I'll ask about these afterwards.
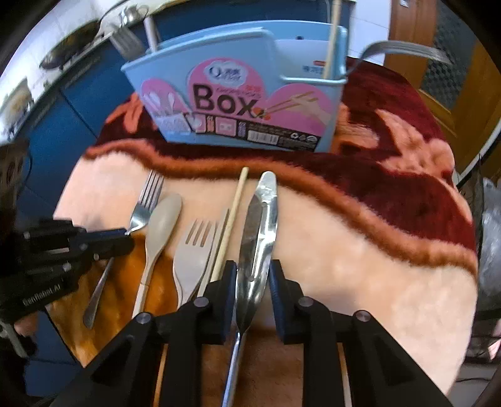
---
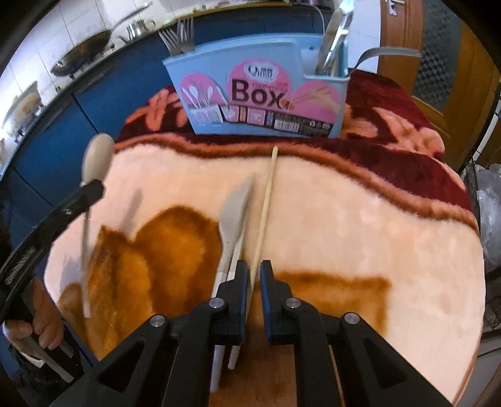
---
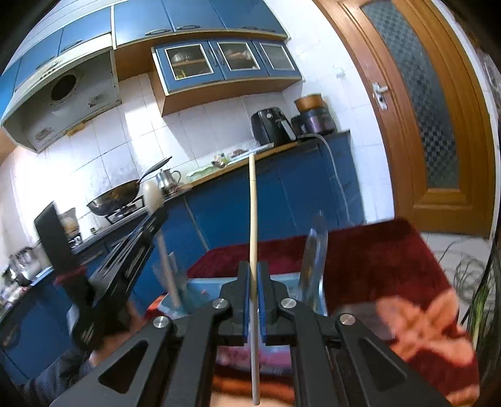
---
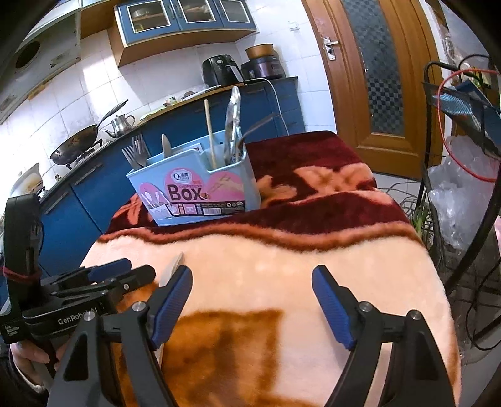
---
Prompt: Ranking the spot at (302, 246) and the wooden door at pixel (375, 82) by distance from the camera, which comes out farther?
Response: The wooden door at pixel (375, 82).

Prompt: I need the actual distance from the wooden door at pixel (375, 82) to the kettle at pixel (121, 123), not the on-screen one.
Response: About 64.5 inches.

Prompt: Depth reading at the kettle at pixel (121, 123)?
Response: About 34.6 inches.

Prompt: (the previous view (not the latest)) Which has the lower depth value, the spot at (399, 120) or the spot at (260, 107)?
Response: The spot at (399, 120).

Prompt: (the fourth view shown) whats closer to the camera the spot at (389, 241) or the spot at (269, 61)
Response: The spot at (389, 241).

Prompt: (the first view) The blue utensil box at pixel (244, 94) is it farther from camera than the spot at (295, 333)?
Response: Yes.

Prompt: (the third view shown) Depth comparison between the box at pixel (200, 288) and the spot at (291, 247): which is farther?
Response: The spot at (291, 247).

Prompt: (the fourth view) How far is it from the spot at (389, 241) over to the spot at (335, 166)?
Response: About 6.8 inches.

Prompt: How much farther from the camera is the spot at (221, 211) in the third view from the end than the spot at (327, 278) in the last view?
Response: 2.3 inches.

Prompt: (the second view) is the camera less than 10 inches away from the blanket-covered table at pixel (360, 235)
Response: Yes.

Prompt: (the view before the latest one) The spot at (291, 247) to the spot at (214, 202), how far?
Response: About 18.1 inches.

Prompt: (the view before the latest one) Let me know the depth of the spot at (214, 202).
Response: About 31.5 inches.

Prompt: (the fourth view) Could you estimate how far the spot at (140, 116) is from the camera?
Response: About 40.0 inches.

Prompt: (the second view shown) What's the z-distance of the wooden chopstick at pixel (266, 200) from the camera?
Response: About 6.0 inches.

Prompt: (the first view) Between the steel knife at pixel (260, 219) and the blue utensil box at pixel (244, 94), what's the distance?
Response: About 3.6 inches.

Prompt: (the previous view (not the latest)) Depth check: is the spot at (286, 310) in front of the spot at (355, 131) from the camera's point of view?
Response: Yes.

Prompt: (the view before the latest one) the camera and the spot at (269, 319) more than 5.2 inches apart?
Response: No.

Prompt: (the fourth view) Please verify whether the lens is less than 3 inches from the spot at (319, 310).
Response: No.

